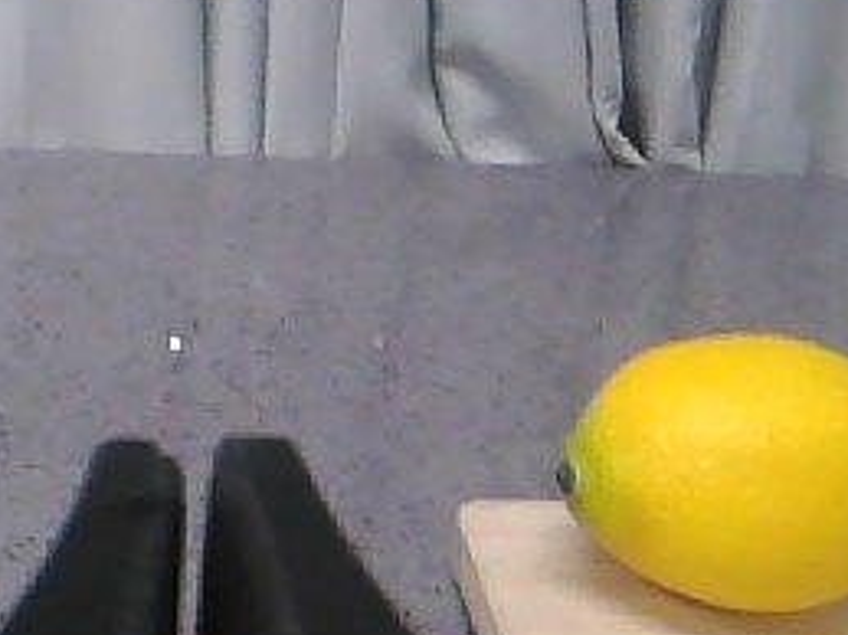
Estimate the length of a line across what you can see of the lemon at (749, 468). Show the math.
True span ~ 6.6 cm
Edges: (705, 601), (793, 337)
Span in pixels = sqrt((793 - 705)**2 + (601 - 337)**2) = 278 px
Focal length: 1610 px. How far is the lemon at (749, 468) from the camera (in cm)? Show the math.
Depth = focal length * true span / span in pixels = 1610 * 6.6 / 278 = 38.2 cm
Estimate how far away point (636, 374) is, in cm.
38.9
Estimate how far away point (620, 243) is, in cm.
66.7
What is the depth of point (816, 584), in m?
0.37
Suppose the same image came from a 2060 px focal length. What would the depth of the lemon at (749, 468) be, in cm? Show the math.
Depth = focal length * true span / span in pixels = 2060 * 6.6 / 278 = 48.9 cm
